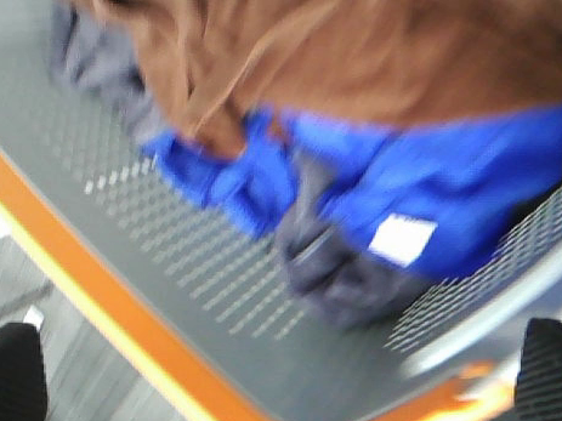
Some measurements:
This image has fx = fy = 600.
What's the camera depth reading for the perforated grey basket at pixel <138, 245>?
It's roughly 0.358 meters from the lens.
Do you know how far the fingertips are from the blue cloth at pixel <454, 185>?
0.229 meters away.
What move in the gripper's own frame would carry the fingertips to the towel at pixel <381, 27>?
0.055 meters right, 0.049 meters up and 0.221 meters forward to reach the towel.
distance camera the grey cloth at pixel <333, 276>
0.390 meters from the camera.
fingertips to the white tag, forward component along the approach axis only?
0.216 meters ahead.
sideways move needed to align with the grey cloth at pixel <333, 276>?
Something like 0.037 meters right.
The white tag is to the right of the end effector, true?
Yes.
